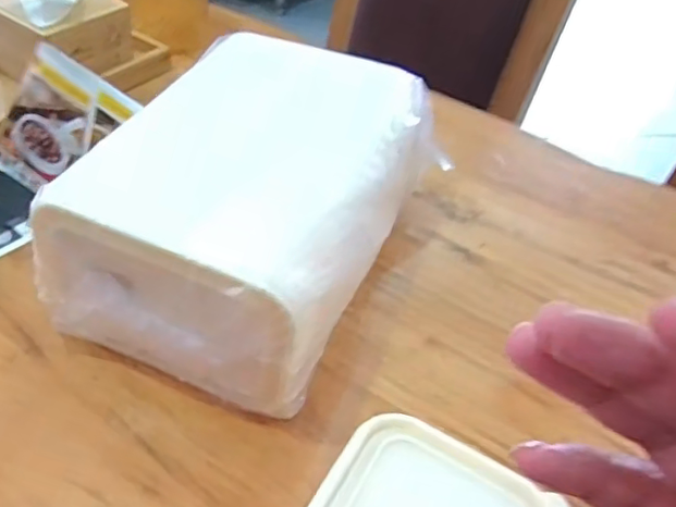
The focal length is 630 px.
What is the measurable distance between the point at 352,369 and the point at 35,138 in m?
0.372

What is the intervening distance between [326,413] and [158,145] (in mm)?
230

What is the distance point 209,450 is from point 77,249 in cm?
16.5

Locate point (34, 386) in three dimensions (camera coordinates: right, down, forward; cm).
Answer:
(-22.2, 9.8, 42.7)

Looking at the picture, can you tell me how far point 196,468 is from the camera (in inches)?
16.24

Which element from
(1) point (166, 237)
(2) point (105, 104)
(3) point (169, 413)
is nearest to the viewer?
(1) point (166, 237)

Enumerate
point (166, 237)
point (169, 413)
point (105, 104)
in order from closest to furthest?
point (166, 237), point (169, 413), point (105, 104)

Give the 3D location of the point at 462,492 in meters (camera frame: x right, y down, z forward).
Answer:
(0.075, 0.153, 0.421)

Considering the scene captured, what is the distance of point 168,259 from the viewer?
36.7cm

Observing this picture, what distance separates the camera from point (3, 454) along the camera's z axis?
38.8 centimetres

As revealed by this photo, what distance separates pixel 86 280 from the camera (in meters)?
0.412

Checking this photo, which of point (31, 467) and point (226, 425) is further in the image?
point (226, 425)

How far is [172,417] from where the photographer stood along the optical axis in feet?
1.428

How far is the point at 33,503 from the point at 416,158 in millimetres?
424

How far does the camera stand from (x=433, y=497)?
0.415 m

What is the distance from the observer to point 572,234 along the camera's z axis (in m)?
0.671

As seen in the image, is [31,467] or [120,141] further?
[120,141]

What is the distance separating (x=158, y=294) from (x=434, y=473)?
215 millimetres

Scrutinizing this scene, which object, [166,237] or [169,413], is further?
[169,413]

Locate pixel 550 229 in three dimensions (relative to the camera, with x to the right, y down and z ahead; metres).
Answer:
(0.204, -0.024, 0.672)

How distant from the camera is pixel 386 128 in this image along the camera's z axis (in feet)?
1.644

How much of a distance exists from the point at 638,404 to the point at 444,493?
10.58 inches

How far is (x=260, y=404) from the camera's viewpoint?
0.431 meters
